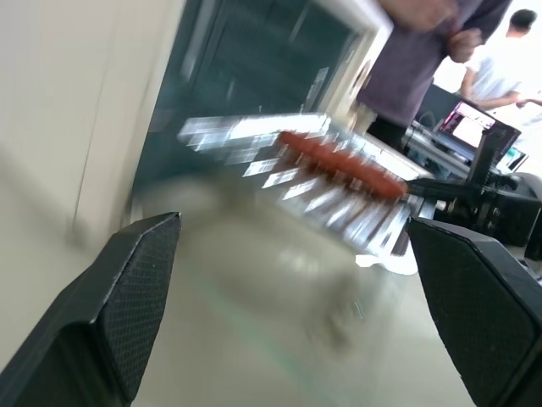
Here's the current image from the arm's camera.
- point (x=133, y=144) distance from viewpoint: 6.3 inches
- point (x=284, y=31) distance from viewpoint: 14.7 inches
- point (x=125, y=119) distance from viewpoint: 6.2 inches
- point (x=106, y=365) distance from viewpoint: 2.4 inches
- point (x=486, y=314) distance from viewpoint: 2.6 inches
